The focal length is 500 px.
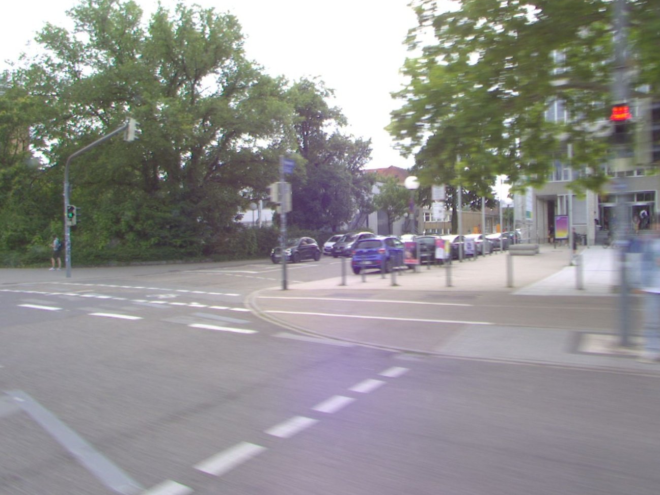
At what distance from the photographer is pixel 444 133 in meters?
12.3

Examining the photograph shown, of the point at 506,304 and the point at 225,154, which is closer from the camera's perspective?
the point at 506,304

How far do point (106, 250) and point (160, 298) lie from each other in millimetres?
16928

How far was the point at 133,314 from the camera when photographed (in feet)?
35.8

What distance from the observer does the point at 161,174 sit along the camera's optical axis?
32.6 meters

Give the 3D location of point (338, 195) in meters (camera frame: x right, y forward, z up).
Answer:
(0.91, 51.15, 5.12)

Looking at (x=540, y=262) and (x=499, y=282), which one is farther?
(x=540, y=262)

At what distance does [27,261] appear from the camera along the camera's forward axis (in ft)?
90.9

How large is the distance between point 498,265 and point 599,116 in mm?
14294

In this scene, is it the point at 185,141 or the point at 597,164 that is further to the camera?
the point at 185,141

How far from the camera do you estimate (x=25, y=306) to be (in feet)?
39.7

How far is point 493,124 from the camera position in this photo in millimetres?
10902

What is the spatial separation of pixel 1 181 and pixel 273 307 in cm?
2709

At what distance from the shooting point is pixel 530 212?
32780 mm

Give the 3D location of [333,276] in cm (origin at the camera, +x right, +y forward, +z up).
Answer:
(15, 2140, -121)

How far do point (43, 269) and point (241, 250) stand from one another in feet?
39.3

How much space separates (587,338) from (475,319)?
7.06 ft

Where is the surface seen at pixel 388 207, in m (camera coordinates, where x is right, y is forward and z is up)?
(7.16, 61.04, 4.77)

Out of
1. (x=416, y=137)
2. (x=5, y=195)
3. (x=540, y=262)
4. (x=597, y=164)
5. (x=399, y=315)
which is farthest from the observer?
(x=5, y=195)

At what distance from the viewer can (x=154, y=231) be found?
98.2 feet

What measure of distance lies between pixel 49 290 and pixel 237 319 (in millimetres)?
8751

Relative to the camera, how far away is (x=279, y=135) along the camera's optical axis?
36.1 meters

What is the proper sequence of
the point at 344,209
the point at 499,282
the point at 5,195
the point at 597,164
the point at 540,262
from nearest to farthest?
the point at 597,164
the point at 499,282
the point at 540,262
the point at 5,195
the point at 344,209
